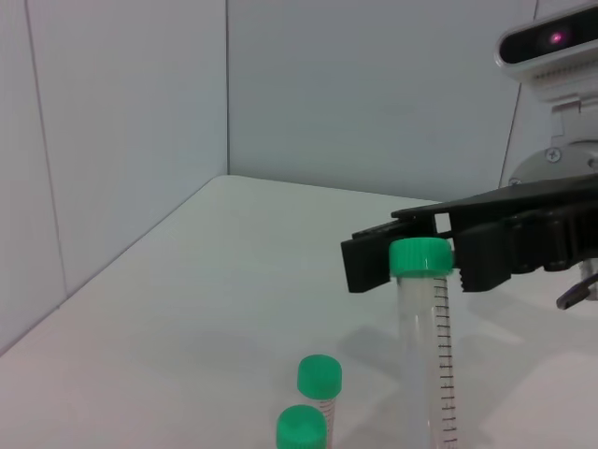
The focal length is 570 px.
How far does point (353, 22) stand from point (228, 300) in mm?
397

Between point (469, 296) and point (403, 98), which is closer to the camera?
point (469, 296)

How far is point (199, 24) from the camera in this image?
0.678 metres

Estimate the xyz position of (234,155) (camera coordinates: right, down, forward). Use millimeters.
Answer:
(-84, -104, 832)

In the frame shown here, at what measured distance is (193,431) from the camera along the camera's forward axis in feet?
1.262

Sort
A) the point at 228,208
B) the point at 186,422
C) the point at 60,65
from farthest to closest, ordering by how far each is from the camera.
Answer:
the point at 228,208 > the point at 60,65 > the point at 186,422

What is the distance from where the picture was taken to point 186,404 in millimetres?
406

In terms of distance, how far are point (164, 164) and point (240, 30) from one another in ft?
0.739

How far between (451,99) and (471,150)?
7.2 cm

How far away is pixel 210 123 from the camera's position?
0.760 metres

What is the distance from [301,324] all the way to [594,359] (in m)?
0.247

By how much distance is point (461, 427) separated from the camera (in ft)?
1.316

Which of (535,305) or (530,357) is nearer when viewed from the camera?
(530,357)

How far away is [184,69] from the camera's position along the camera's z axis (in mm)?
661

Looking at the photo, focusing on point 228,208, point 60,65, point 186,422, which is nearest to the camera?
point 186,422

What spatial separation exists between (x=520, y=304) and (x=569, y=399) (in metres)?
0.132

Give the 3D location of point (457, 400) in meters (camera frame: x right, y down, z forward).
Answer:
(0.122, 0.129, 0.426)

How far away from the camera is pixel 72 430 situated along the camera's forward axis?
1.244ft

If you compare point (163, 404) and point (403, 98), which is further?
point (403, 98)

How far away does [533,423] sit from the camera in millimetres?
410

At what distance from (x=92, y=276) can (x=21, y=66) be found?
0.213 metres

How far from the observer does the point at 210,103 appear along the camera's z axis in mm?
748

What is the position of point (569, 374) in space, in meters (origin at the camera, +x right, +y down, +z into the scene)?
(0.222, 0.119, 0.462)
